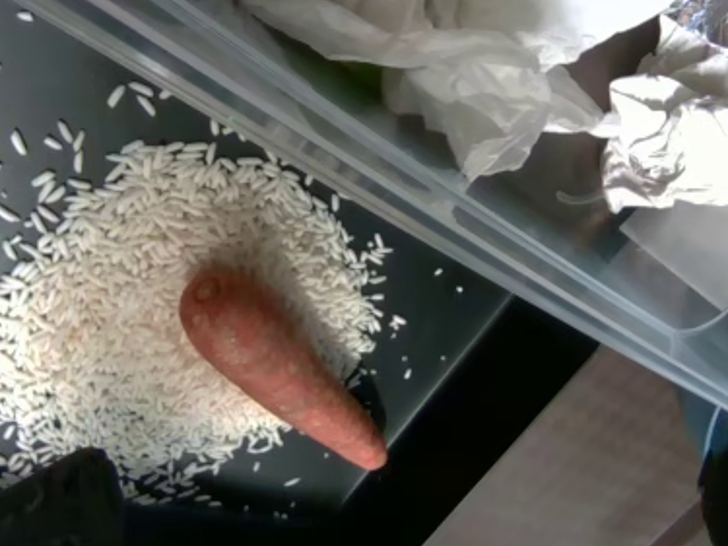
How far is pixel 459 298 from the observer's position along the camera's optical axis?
25.0 cm

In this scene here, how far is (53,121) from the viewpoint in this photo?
6.50 inches

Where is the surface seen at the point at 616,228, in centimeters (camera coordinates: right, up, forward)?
(10.2, 1.8, 24.8)

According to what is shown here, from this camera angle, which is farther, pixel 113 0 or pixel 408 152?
pixel 408 152

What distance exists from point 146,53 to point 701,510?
0.476 metres

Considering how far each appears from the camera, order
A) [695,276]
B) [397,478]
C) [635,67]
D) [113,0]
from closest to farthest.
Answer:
[113,0], [635,67], [695,276], [397,478]

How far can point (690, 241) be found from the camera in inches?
8.87

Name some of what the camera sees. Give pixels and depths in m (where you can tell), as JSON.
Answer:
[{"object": "clear tub", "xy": [560, 276]}, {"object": "carrot", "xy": [274, 364], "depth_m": 0.194}]

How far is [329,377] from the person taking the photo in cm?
21.9

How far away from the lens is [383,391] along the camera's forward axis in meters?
0.265

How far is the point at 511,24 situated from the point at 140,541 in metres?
0.225

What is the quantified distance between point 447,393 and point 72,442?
0.475 ft

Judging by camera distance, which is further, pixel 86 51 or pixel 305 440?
pixel 305 440

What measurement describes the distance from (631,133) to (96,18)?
15.5 cm

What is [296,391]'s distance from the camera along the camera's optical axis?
0.674 feet

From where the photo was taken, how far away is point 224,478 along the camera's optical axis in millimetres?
262

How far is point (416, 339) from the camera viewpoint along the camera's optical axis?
25.5 centimetres

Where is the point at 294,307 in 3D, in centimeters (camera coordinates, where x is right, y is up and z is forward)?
(-2.4, -1.2, 22.2)
